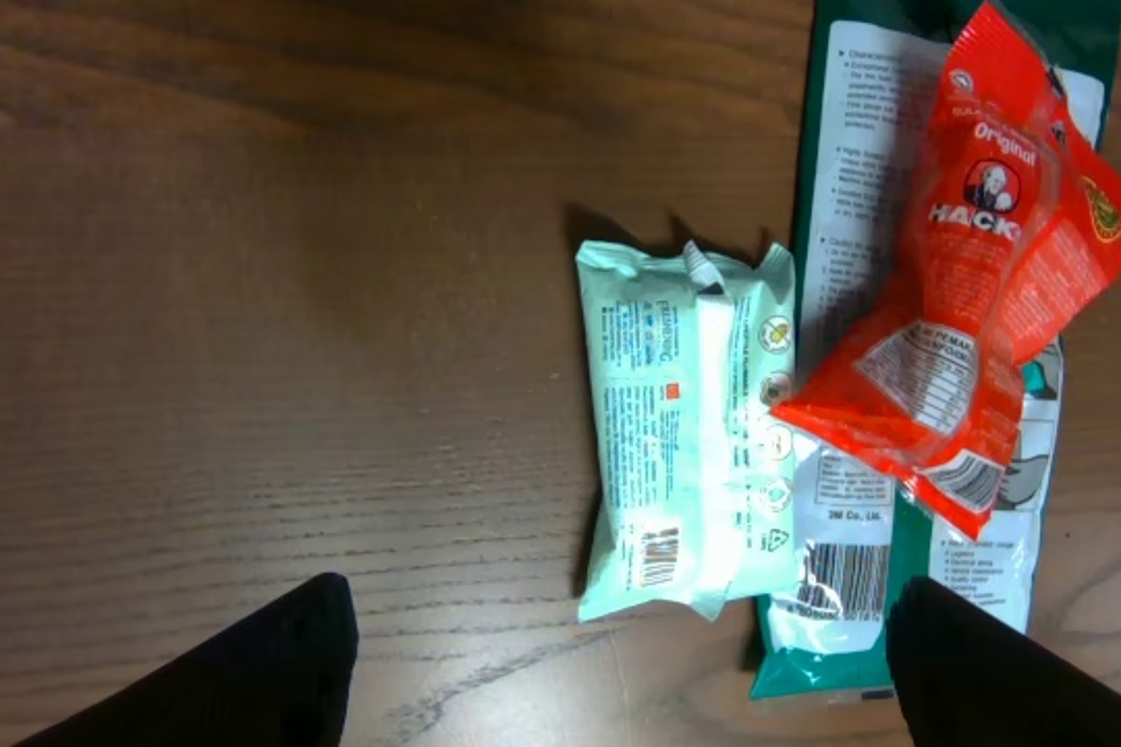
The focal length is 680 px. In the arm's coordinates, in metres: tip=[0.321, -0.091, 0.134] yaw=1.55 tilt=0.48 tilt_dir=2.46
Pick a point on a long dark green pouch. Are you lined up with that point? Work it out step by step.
Long dark green pouch: pixel (872, 542)
Where the gripper would land: (485, 436)
Gap right in the picture ≈ 0.147 m
Gap up in the picture ≈ -0.044 m
Picture right, in the arm's axes = (cos(yaw), sin(yaw)) = (cos(1.55), sin(1.55)) = (0.021, 1.000)
Picture up, in the arm's axes = (-sin(yaw), cos(yaw)) = (-1.000, 0.021)
Move = gap right × picture right + gap up × picture up = 0.147 × (0.021, 1.000) + (-0.044) × (-1.000, 0.021) = (0.047, 0.146) m
New position = tip + move = (0.321, -0.091) + (0.047, 0.146) = (0.368, 0.055) m
Length of the move = √(0.047² + 0.146²) = 0.153 m
Lined up (within 0.02 m)? 0.153 ≥ 0.02, so no
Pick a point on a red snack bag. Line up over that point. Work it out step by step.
Red snack bag: pixel (1024, 218)
Where the gripper would land: (485, 436)
Gap right in the picture ≈ 0.159 m
Gap up in the picture ≈ 0.075 m
Picture right, in the arm's axes = (cos(yaw), sin(yaw)) = (cos(1.55), sin(1.55)) = (0.021, 1.000)
Picture up, in the arm's axes = (-sin(yaw), cos(yaw)) = (-1.000, 0.021)
Move = gap right × picture right + gap up × picture up = 0.159 × (0.021, 1.000) + 0.075 × (-1.000, 0.021) = (-0.072, 0.161) m
New position = tip + move = (0.321, -0.091) + (-0.072, 0.161) = (0.249, 0.070) m
Length of the move = √((-0.072)² + 0.161²) = 0.176 m
Lined up before the move (within 0.02 m)? 0.176 ≥ 0.02, so no
